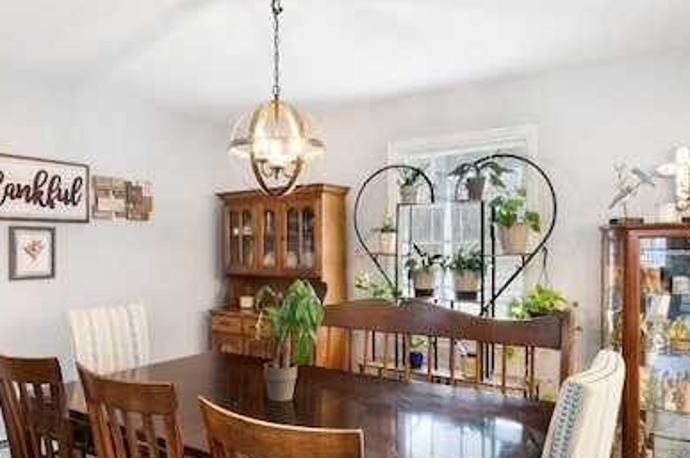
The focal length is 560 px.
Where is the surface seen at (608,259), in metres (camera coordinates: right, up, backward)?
(1.47, -0.18, -3.27)

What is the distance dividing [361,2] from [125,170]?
2.20 meters

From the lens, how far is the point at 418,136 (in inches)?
159

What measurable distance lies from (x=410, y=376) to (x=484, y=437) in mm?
1463

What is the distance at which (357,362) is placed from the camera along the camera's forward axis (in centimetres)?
421

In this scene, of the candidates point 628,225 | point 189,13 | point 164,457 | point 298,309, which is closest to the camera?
point 164,457

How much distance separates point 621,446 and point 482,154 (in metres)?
1.91

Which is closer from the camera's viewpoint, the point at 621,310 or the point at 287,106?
the point at 287,106

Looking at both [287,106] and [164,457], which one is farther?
[287,106]

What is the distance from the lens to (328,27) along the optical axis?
277cm

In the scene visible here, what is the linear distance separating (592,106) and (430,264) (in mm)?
1334

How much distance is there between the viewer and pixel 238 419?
1149 millimetres

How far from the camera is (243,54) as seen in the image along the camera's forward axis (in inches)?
121

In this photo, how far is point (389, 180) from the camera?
13.6ft

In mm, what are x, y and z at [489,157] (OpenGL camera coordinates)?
(904, 448, -3661)

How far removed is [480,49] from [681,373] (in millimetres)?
2002

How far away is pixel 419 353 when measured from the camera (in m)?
3.60

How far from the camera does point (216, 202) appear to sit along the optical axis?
4.65 m

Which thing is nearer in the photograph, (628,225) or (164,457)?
(164,457)

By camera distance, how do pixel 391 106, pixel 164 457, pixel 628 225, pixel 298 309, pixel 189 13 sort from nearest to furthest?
pixel 164 457 → pixel 298 309 → pixel 189 13 → pixel 628 225 → pixel 391 106

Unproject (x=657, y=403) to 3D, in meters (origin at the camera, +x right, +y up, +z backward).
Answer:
(1.62, -0.92, -3.05)

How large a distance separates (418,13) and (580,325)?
2.05m

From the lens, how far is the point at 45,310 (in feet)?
11.0
